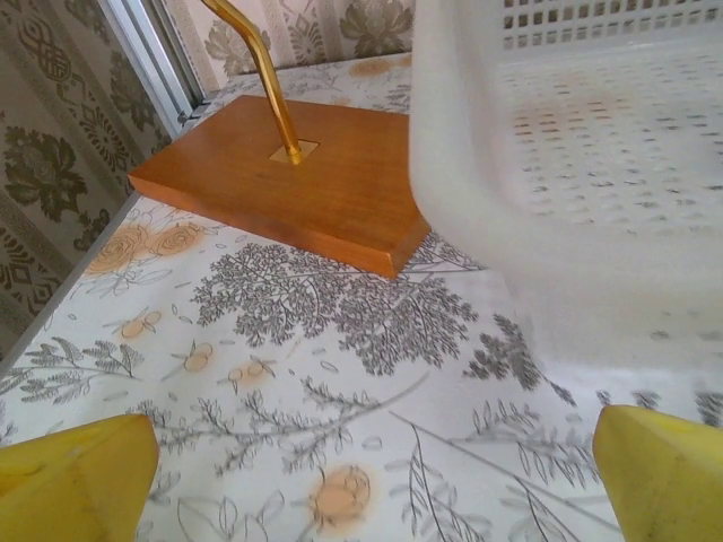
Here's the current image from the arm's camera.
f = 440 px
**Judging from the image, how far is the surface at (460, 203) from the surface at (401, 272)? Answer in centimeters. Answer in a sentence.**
Taking depth into account, the surface at (460, 203) and the surface at (401, 272) are 13.6 centimeters apart.

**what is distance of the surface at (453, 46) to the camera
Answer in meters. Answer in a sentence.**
Seen from the camera, the surface at (453, 46) lies at a depth of 0.136 meters.

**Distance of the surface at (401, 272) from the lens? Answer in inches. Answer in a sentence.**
The camera is separated from the surface at (401, 272) by 8.5 inches.

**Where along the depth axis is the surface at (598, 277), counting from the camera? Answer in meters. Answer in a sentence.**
Relative to the camera, the surface at (598, 277) sits at a depth of 0.065 meters.

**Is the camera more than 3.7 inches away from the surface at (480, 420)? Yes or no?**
yes

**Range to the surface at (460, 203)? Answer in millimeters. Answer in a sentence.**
The surface at (460, 203) appears at a camera distance of 81 millimeters.

